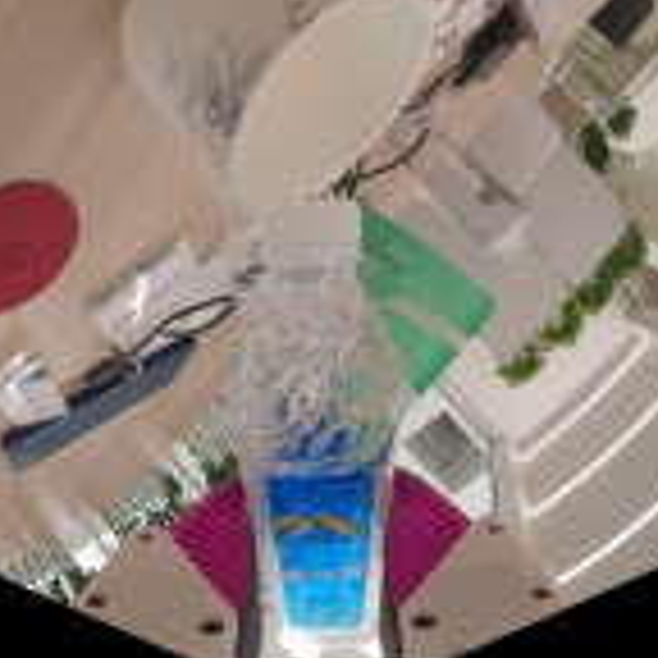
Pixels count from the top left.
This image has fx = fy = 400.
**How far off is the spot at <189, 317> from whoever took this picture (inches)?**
17.0 inches

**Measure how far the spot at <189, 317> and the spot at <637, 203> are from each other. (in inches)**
251.9 inches

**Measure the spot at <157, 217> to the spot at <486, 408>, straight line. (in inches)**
274.7 inches

